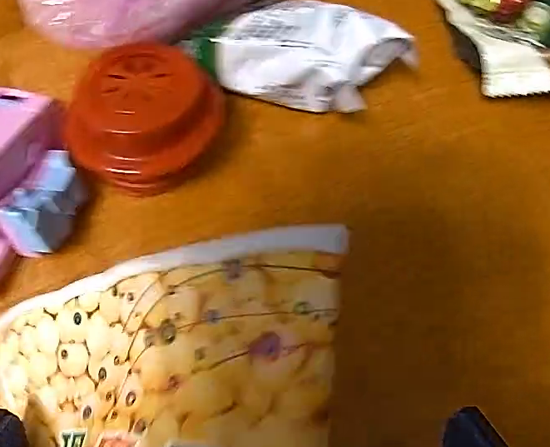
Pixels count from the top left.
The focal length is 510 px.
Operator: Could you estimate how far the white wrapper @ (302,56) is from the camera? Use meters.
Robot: about 0.19m
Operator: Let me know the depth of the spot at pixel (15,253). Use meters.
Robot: about 0.16m
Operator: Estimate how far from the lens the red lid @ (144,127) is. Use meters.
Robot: about 0.15m
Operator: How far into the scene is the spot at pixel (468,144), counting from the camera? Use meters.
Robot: about 0.20m
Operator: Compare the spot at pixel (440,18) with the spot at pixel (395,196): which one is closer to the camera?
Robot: the spot at pixel (395,196)
